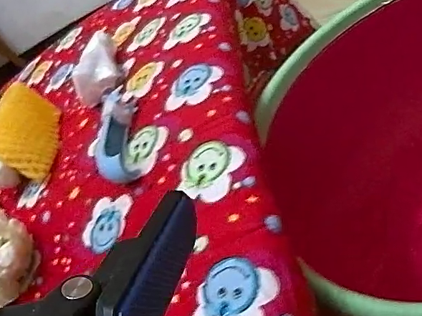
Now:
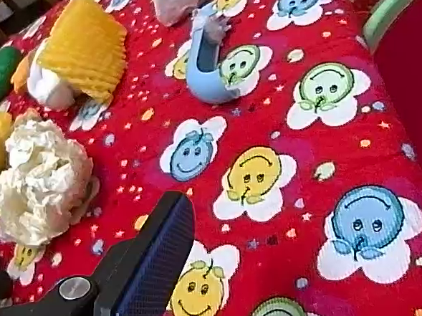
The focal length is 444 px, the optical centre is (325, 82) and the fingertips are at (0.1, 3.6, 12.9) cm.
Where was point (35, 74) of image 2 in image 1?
out of view
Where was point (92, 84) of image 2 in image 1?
[29, 166]
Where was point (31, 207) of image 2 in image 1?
out of view
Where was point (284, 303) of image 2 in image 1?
out of view
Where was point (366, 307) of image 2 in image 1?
out of view
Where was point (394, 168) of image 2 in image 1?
[255, 240]
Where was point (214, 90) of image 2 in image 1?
[116, 172]
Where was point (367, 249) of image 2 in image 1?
[229, 313]
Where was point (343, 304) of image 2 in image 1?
out of view
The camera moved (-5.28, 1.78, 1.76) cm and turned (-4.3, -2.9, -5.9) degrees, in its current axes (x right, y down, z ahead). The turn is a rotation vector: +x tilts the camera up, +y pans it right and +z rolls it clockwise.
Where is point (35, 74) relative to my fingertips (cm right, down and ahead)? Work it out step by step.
Match in image 1: out of view, so can't triangulate
Depth by eye ≈ 27.2 cm
Right of the camera ≈ -21.0 cm
Down from the camera ≈ -0.6 cm
Offset = (right, down, depth) - fingertips = (-21.0, -0.6, 27.2) - (0.1, 3.6, 12.9) = (-21.1, -4.2, 14.3) cm
Between the fingers? no
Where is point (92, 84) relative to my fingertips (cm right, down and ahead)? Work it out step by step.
Match in image 1: (29, 166)
Lens distortion: too large to triangulate
Depth by eye ≈ 26.0 cm
Right of the camera ≈ -15.2 cm
Down from the camera ≈ 0.1 cm
Offset = (right, down, depth) - fingertips = (-15.2, 0.1, 26.0) - (0.1, 3.6, 12.9) = (-15.3, -3.5, 13.1) cm
Between the fingers? no
